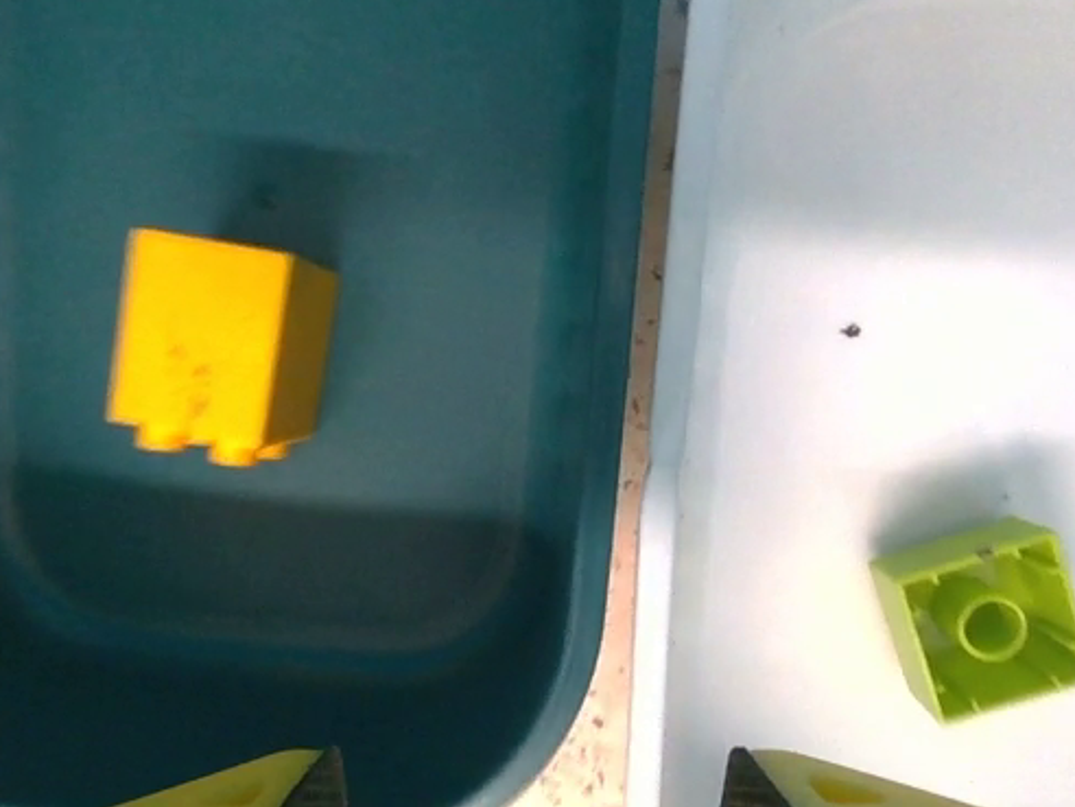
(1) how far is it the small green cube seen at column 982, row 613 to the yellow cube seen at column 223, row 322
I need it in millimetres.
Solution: Close to 162 mm.
